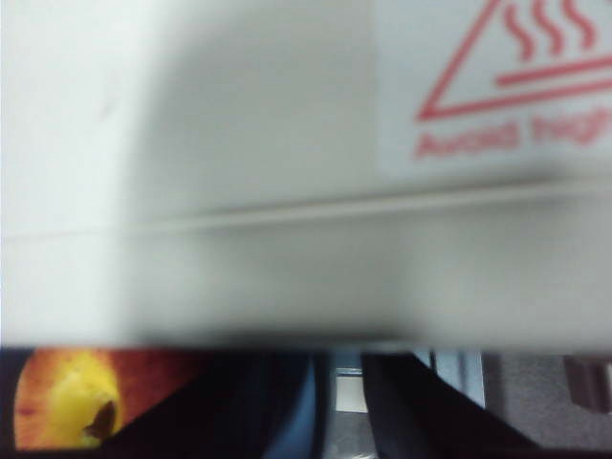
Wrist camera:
Aligning the claw with the red heat-warning label at (516,85) in the end effector's frame takes 1.5 inches right and 2.7 inches up.
The straight-line distance between the gripper tips and the apple at (66,398) is 2.6 inches.
In this image, the depth of the red heat-warning label at (516,85) is roughly 3.3 inches.
